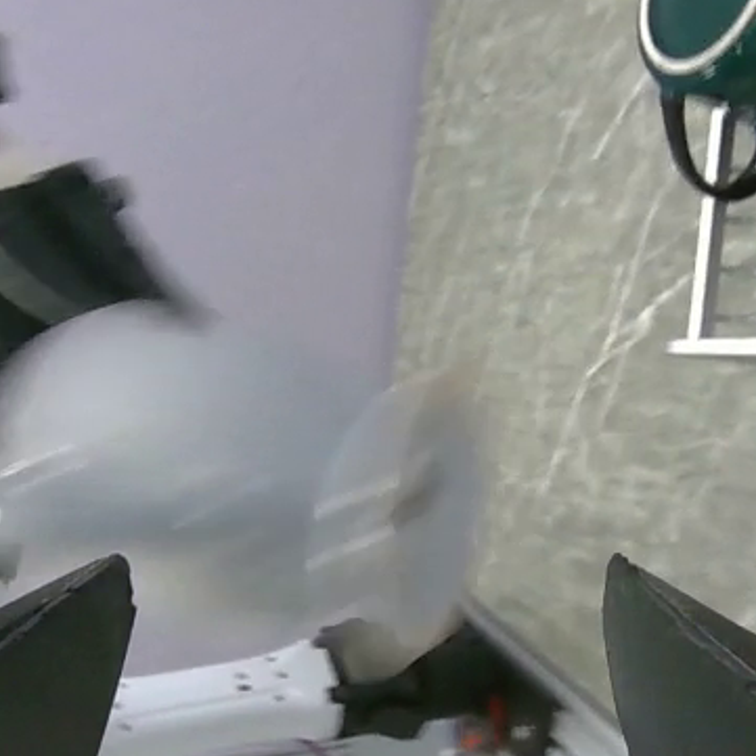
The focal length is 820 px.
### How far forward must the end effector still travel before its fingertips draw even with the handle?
25.3 cm along the approach axis.

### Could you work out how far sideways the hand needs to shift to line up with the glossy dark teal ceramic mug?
12.3 cm to the right.

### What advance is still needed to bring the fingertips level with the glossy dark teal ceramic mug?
That'd be 23.4 cm.

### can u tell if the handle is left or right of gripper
Right, as far as I can tell.

